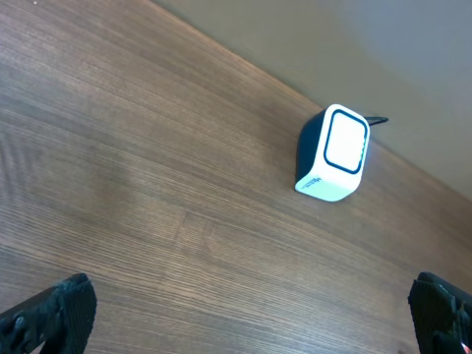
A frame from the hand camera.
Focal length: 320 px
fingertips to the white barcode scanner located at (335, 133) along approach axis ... 36.7 centimetres.
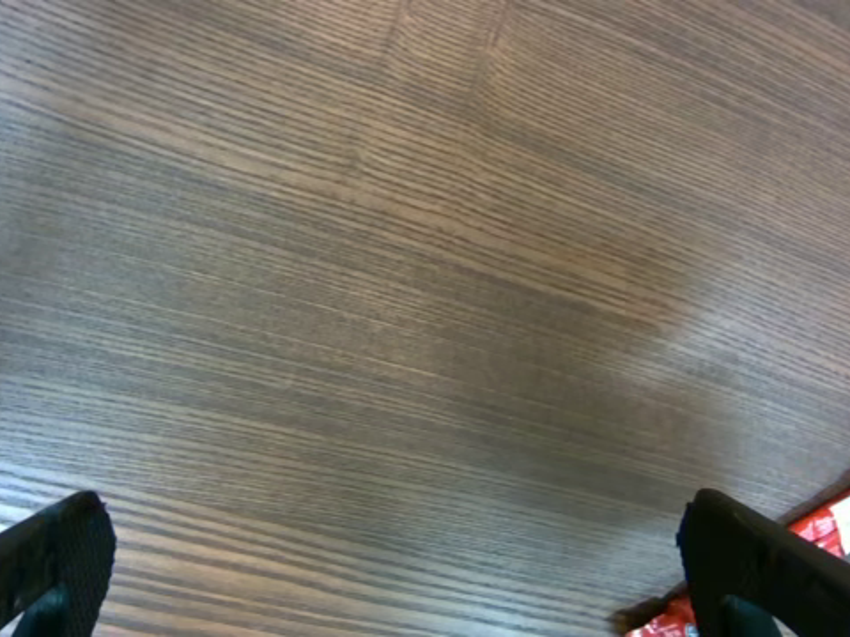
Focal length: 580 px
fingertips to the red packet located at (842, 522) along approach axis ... 14.1 centimetres.
